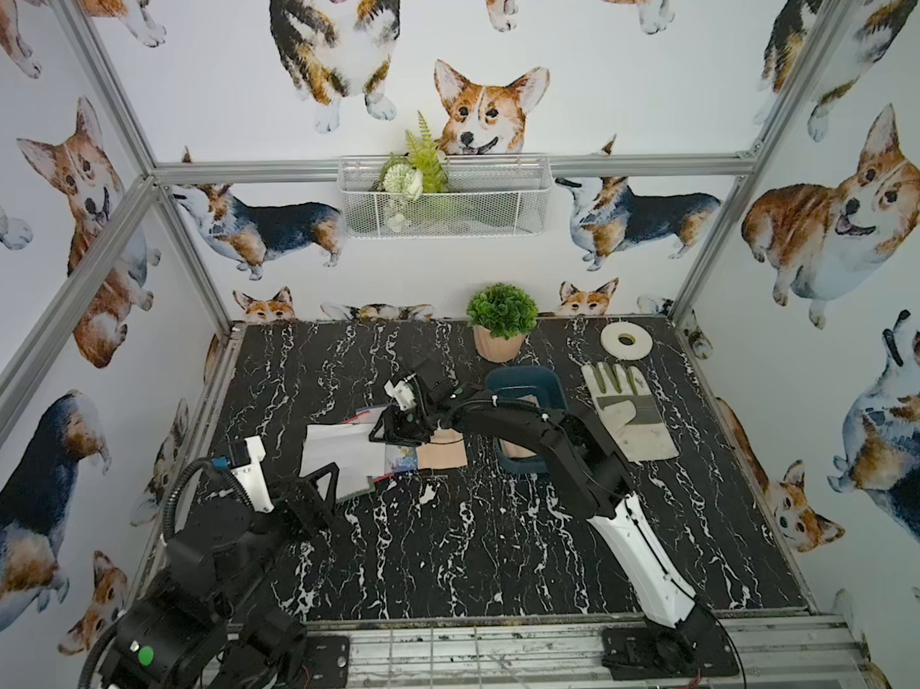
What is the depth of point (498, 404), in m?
0.72
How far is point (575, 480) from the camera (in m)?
0.60
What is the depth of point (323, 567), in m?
0.85
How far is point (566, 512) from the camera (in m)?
0.64
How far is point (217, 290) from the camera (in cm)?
118.9
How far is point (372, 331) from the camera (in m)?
1.23
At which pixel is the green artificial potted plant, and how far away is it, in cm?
(508, 311), 101.6 cm
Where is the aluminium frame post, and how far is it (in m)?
(209, 293), 1.154 m
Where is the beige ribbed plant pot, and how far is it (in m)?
(494, 350), 1.103 m
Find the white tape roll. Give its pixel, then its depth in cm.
(609, 340), 119.4 cm
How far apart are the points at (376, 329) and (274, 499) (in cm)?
70.2
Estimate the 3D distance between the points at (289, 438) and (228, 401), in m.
0.19
